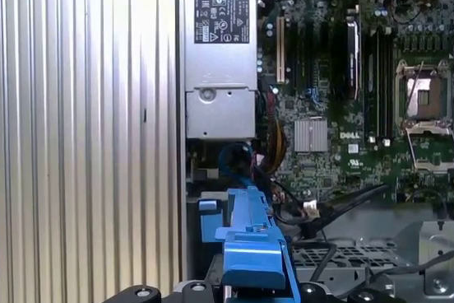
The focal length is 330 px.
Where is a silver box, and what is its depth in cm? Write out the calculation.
Location: (219, 70)
Opposite edges: (184, 52), (255, 51)
Size in the image = √((255 - 184)² + (52 - 51)²) = 71 px
Physical size ≈ 6.4 cm
Depth = focal length × physical size / size in the image = 330 × 6.4 / 71 = 29.7 cm
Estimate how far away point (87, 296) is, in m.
0.471
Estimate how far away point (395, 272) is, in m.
0.331
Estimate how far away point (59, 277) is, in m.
0.470
